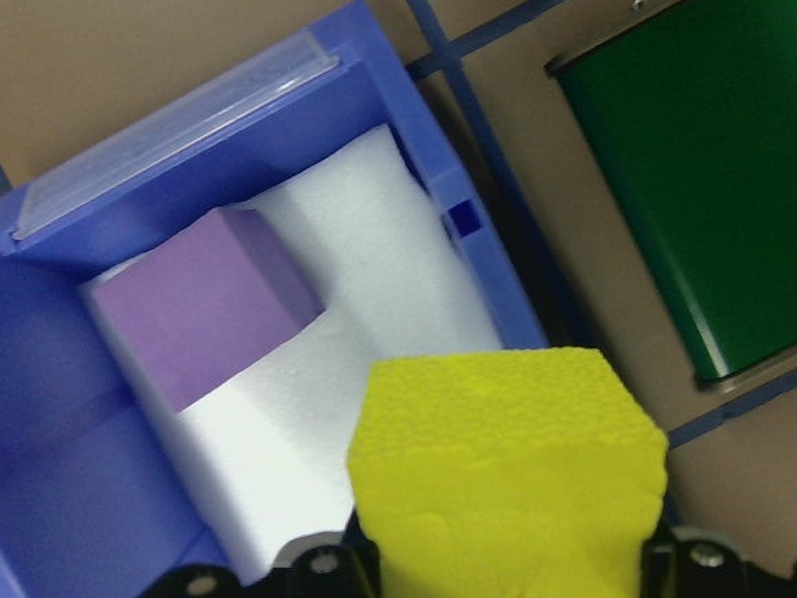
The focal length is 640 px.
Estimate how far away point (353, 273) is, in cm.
31.0
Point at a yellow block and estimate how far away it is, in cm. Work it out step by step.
Pixel: (508, 469)
Endpoints: (348, 472), (666, 472)
Size in the image = 666 - 348 = 318 px
Actual size ≈ 5.8 cm
Distance = focal length · actual size / size in the image = 640 · 5.8 / 318 = 11.7 cm
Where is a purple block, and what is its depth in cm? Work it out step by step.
Pixel: (208, 301)
Endpoints: (133, 352), (286, 250)
Size in the image = √((286 - 133)² + (352 - 250)²) = 184 px
Actual size ≈ 7.7 cm
Distance = focal length · actual size / size in the image = 640 · 7.7 / 184 = 26.8 cm
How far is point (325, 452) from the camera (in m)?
0.32
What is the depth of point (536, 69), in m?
0.33
